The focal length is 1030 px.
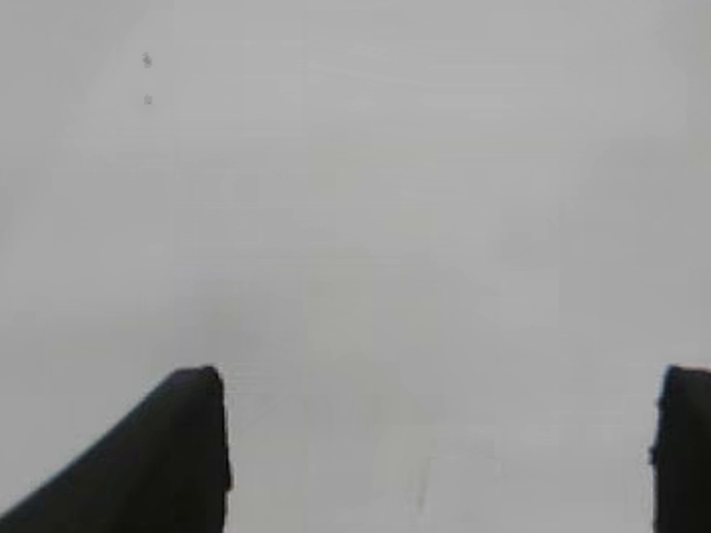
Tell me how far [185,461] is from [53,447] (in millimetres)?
256

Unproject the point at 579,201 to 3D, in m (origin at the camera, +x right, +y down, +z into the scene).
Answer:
(0.082, -0.024, 0.371)

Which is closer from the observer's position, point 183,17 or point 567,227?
point 567,227

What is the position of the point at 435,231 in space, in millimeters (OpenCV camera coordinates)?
(29, -13, 369)

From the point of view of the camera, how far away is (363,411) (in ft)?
1.124

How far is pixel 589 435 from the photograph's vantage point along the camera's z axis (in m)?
0.334

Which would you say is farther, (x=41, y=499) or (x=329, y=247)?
(x=329, y=247)

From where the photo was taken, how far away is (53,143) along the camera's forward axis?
394mm

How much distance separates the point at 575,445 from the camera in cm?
33.3

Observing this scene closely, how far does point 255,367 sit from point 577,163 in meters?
0.138

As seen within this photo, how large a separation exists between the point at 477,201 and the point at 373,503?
0.114m

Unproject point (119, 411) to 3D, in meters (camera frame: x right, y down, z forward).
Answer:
(-0.076, 0.047, 0.348)

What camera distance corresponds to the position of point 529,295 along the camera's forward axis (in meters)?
0.356

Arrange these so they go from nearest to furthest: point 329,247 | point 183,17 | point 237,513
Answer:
point 237,513 → point 329,247 → point 183,17

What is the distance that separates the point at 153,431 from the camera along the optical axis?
103mm

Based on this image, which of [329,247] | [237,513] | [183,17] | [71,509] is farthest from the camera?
[183,17]

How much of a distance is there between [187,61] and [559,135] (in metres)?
0.147

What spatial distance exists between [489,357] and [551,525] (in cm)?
5.8

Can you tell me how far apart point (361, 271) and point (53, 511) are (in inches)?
10.87

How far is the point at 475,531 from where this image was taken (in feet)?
1.063

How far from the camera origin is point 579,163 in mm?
378

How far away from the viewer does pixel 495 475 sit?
0.331 meters

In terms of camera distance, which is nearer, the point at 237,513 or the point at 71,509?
the point at 71,509
